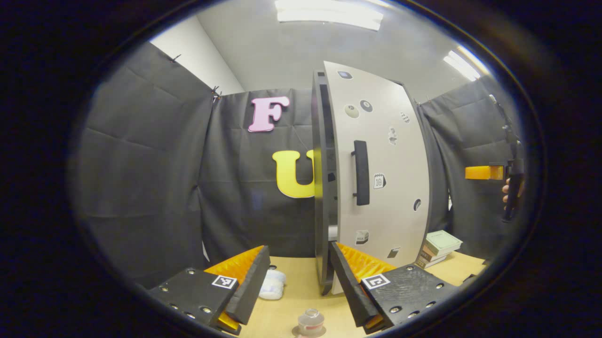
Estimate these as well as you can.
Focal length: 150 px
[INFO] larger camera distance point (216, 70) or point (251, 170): point (216, 70)
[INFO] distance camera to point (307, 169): 28.4 cm
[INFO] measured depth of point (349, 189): 13.1 cm
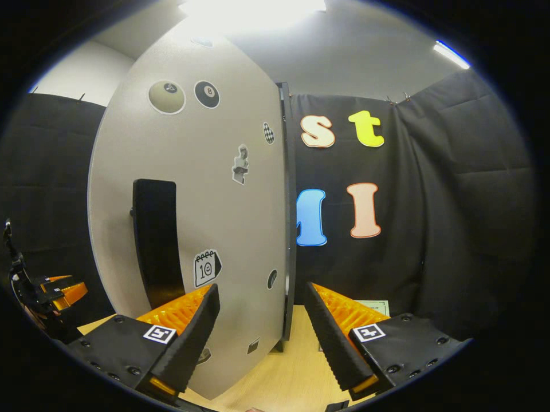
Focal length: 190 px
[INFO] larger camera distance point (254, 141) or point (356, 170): point (356, 170)
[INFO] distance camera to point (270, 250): 31.6 cm
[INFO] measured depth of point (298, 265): 77.7 cm
